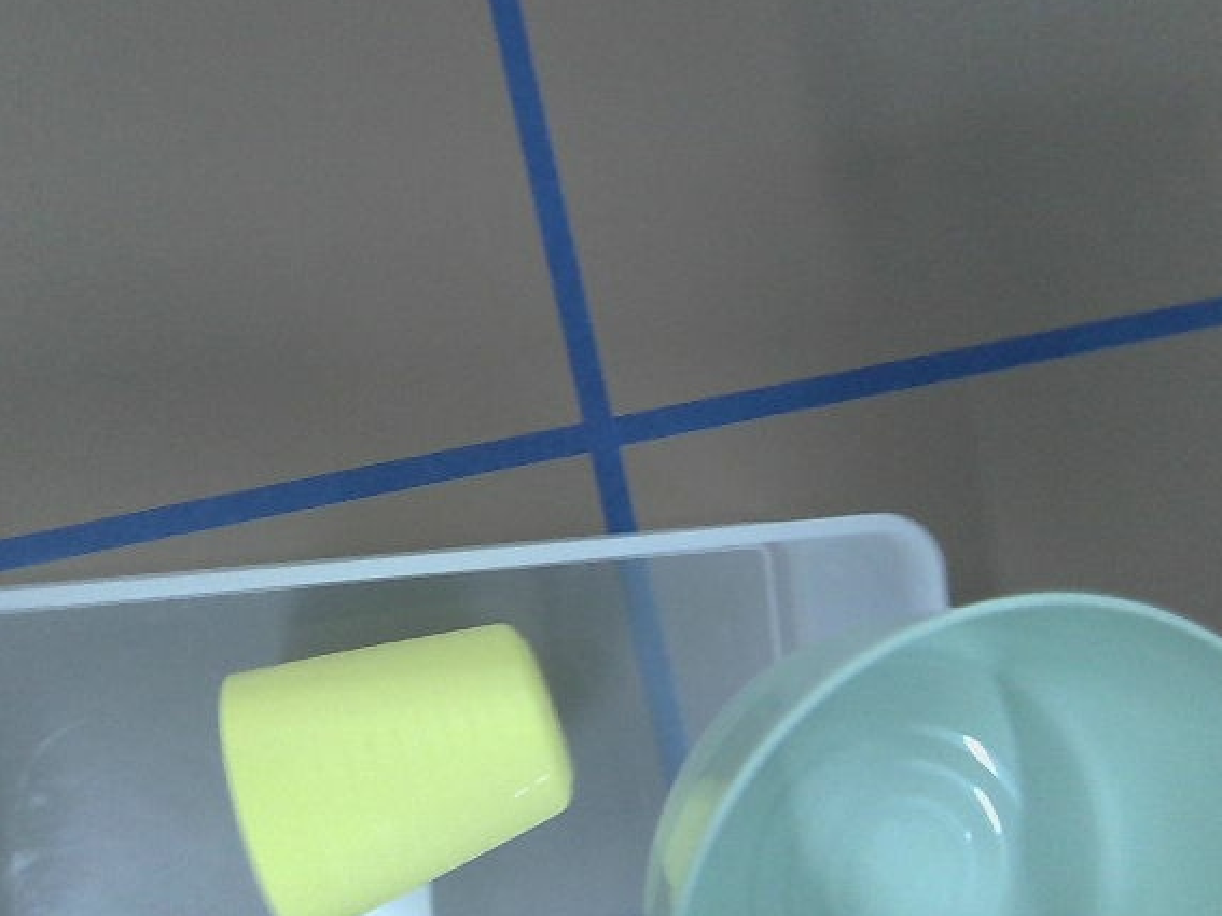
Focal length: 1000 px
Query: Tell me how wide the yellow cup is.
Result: 8.4 centimetres
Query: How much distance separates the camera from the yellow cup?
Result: 25.9 centimetres
